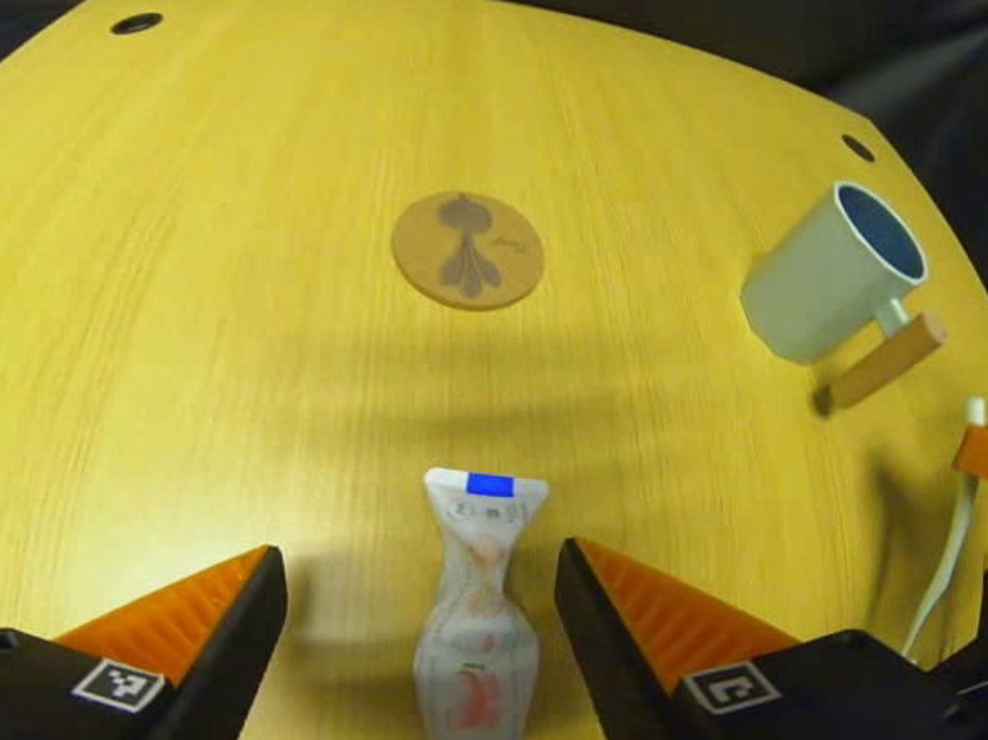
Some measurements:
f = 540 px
Q1. Is a gripper opening of 10 centimeters too small to fit around the round cork coaster at [469, 253]?
A) Yes B) No
A1. B)

Q2. Which way, left or right, should the cup at [837, 275] be dragged across the image to reach the round cork coaster at [469, 253]?
A) left B) right
A2. A)

